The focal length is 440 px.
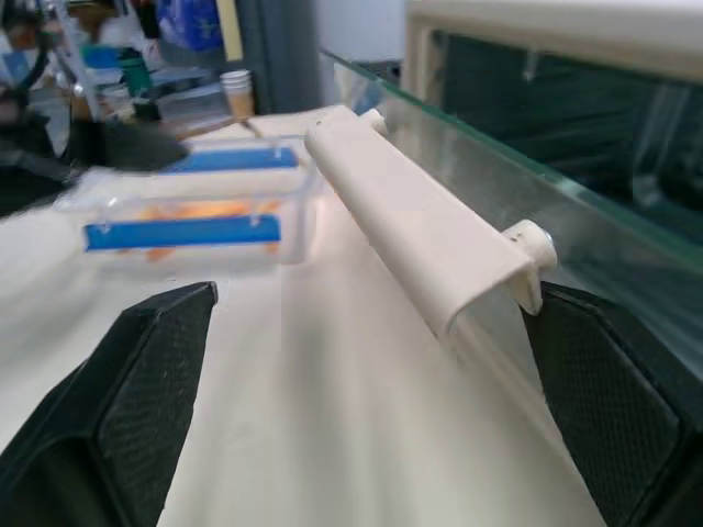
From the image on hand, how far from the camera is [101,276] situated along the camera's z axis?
0.36 m

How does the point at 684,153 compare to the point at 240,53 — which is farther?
the point at 240,53

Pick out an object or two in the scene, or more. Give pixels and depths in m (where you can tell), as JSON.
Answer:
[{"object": "white bar handle", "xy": [424, 225], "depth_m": 0.103}, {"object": "food container", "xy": [186, 214]}]

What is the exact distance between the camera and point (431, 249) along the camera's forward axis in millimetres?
96

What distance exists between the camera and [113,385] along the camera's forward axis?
0.06m

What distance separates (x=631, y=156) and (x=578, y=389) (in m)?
0.33

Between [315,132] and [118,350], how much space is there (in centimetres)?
11.3

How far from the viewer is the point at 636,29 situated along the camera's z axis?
132 millimetres

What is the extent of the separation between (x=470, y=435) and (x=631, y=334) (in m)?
0.17

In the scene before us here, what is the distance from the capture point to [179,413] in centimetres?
7.9

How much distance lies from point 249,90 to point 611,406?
105.6 cm

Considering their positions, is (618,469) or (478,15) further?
(478,15)

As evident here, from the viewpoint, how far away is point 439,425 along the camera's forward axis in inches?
8.74

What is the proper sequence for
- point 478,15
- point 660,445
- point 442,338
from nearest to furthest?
point 660,445
point 442,338
point 478,15

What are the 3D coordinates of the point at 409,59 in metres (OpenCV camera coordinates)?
(0.037, -0.117, 0.250)

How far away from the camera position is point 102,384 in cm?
6.0

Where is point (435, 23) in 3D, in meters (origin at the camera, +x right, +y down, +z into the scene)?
(0.047, -0.124, 0.224)

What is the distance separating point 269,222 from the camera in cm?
31.1
